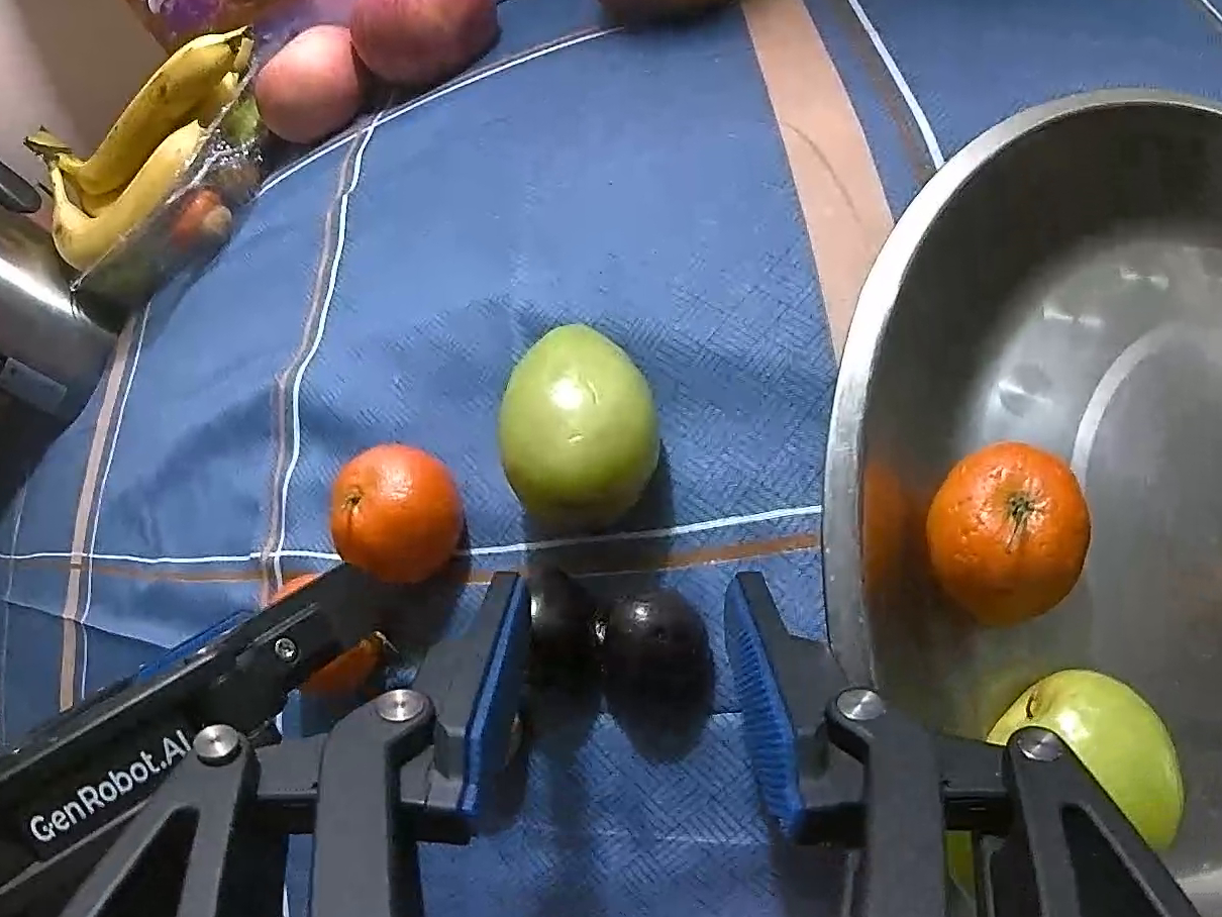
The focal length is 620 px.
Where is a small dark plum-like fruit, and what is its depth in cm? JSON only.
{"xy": [654, 645], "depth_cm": 12.3}
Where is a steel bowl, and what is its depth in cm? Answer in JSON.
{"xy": [1137, 285], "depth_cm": 12.5}
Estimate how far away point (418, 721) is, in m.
0.072
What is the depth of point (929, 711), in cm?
10.2
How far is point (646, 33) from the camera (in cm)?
22.4
